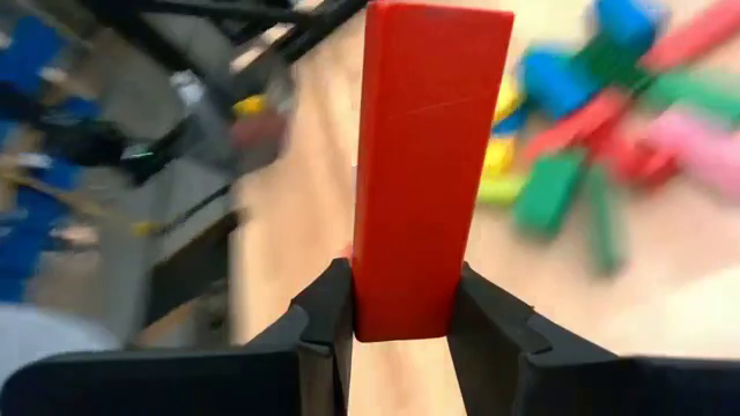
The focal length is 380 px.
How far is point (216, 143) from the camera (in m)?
0.527
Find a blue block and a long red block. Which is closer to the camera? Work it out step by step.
Blue block: pixel (561, 87), depth ≈ 30.1 cm
Long red block: pixel (435, 46), depth ≈ 6.9 cm
Comparison: 6.9 < 30.1
Closer to the camera: long red block
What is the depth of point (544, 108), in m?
0.327
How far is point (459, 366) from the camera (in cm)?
8.8
